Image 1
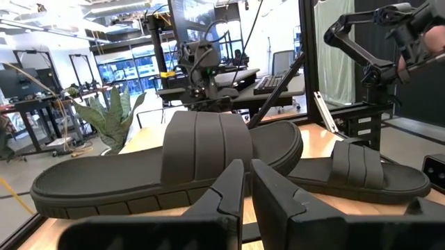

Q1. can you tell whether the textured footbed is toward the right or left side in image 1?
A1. Right.

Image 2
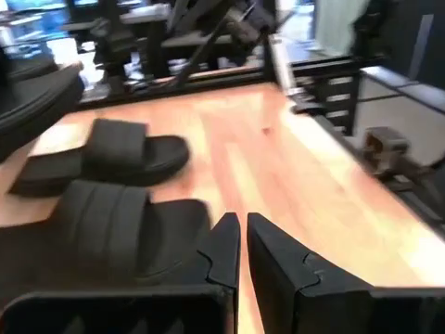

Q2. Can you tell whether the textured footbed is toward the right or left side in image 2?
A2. Left.

